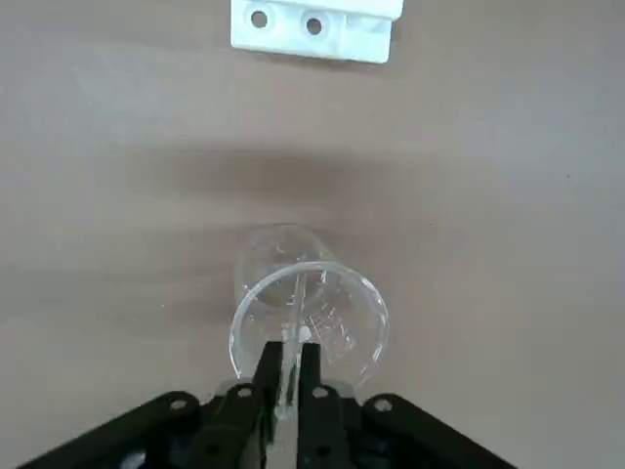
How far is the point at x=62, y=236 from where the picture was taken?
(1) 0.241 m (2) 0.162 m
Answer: 1
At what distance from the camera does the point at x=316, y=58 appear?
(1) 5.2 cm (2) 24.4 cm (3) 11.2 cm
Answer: 2
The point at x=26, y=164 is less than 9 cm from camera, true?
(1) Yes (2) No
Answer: 2
